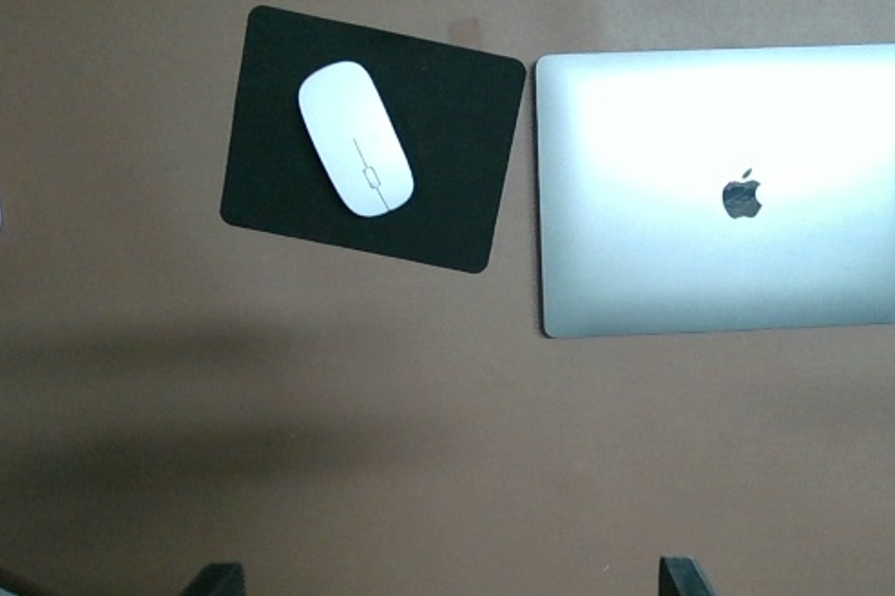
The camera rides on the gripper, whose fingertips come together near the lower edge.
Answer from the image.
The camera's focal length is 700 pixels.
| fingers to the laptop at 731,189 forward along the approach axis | 0.38 metres |
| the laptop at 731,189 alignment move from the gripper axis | 0.18 metres to the right; 0.12 metres up |
